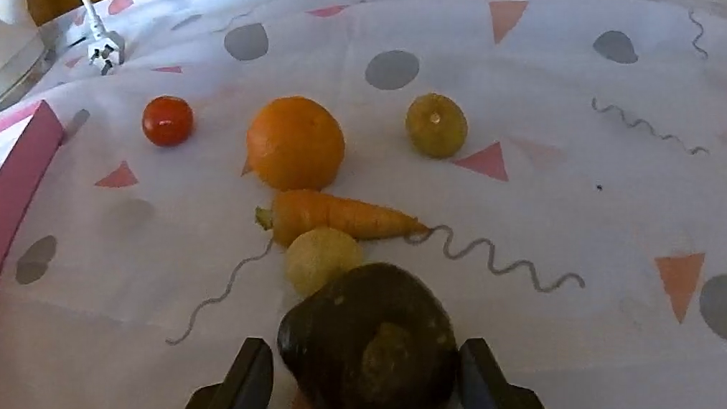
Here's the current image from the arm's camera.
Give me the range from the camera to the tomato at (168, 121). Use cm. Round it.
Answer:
21 centimeters
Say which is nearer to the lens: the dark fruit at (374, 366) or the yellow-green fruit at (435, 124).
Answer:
the dark fruit
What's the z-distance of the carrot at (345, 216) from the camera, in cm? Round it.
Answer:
16 centimeters
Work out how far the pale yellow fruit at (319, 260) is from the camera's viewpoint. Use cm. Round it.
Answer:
14 centimeters
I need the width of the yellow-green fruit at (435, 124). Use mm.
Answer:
27 millimeters
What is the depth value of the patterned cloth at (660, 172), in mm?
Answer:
163 millimeters
